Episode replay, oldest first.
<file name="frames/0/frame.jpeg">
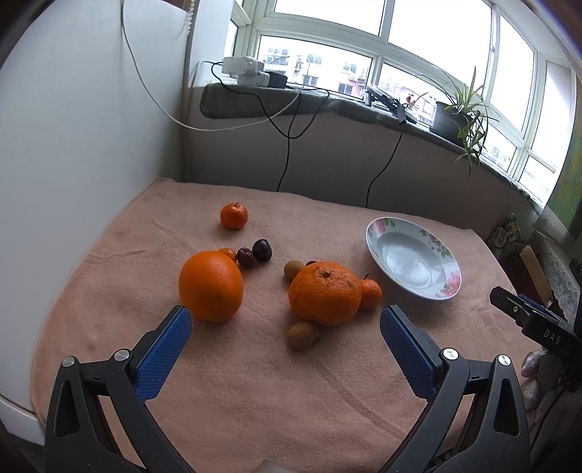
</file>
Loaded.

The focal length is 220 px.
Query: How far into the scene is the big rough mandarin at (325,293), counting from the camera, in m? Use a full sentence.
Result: The range from the camera to the big rough mandarin at (325,293) is 0.194 m.
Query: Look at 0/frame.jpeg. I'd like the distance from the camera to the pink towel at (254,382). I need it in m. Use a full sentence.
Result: Along the camera's viewing axis, the pink towel at (254,382) is 0.166 m out.
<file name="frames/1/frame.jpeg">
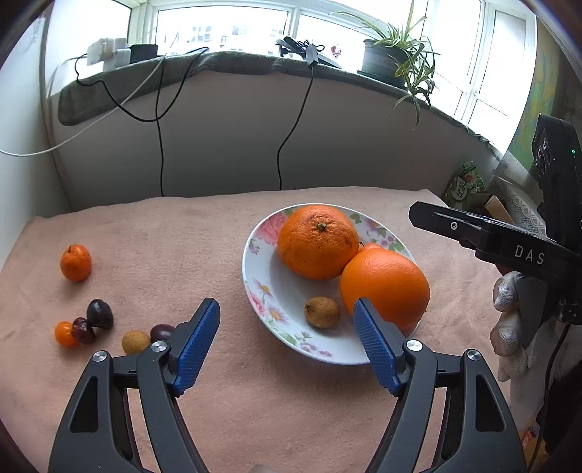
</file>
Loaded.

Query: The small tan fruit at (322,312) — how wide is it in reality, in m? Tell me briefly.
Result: The small tan fruit at (322,312) measures 0.030 m across.
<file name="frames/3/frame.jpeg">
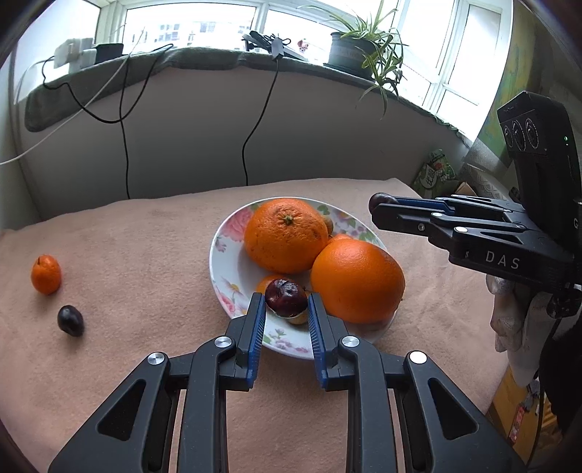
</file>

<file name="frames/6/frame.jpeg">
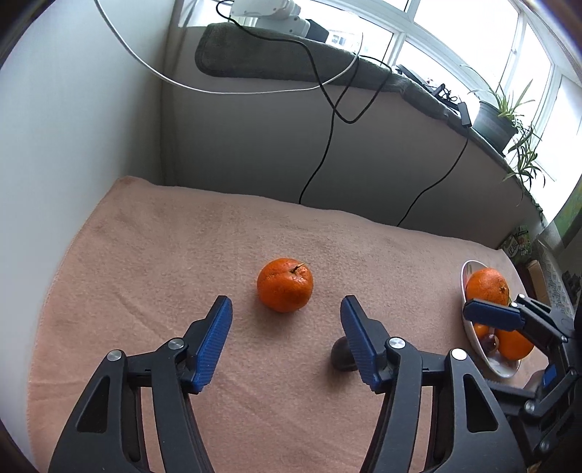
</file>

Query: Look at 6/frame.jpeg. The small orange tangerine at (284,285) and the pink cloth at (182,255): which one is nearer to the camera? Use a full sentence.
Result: Of the small orange tangerine at (284,285) and the pink cloth at (182,255), the camera is closer to the small orange tangerine.
